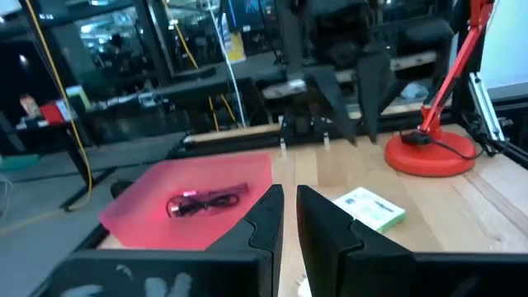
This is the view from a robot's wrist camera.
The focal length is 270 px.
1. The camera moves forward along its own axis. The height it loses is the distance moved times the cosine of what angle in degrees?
approx. 66 degrees
